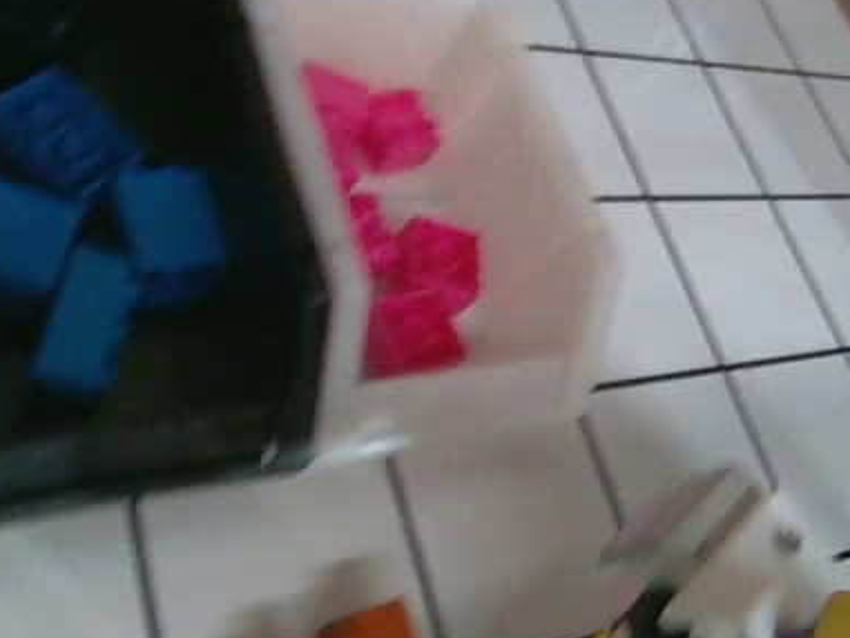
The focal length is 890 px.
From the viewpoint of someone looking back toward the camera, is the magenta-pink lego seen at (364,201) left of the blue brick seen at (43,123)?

Yes

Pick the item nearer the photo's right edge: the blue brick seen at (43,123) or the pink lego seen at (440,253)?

The pink lego

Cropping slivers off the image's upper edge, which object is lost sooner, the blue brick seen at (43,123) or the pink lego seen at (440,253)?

The blue brick

